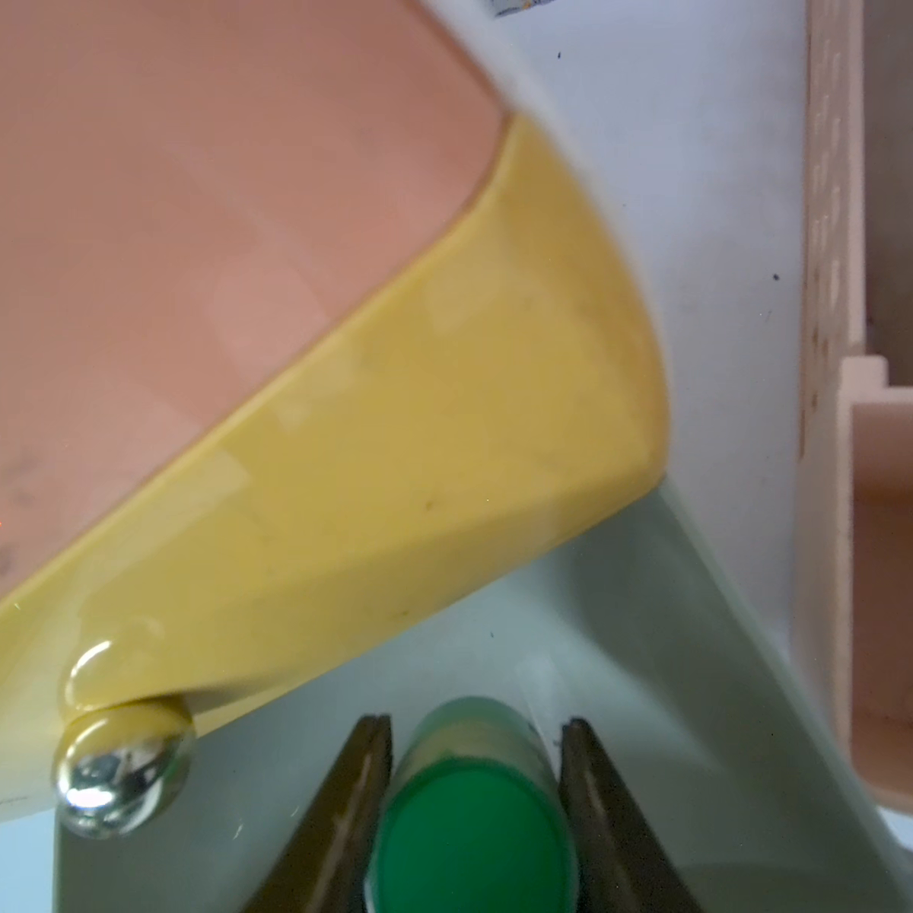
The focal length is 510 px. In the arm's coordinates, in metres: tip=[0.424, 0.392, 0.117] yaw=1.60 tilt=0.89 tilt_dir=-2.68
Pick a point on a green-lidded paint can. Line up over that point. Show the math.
Green-lidded paint can: pixel (475, 831)
Going straight down, the gripper lands at: (465, 745)
Error right in the picture ≈ 0.012 m
Error up in the picture ≈ -0.005 m
Picture right, in the arm's axes = (cos(yaw), sin(yaw)) = (cos(1.60), sin(1.60)) = (-0.029, 1.000)
Picture up, in the arm's axes = (-sin(yaw), cos(yaw)) = (-1.000, -0.029)
Move = error right × picture right + error up × picture up = 0.012 × (-0.029, 1.000) + (-0.005) × (-1.000, -0.029) = (0.005, 0.012) m
New position = tip + move = (0.424, 0.392) + (0.005, 0.012) = (0.429, 0.404) m
Distance to move = √(0.005² + 0.012²) = 0.013 m
Lined up to begin with (within 0.02 m)? 0.013 < 0.02, so yes
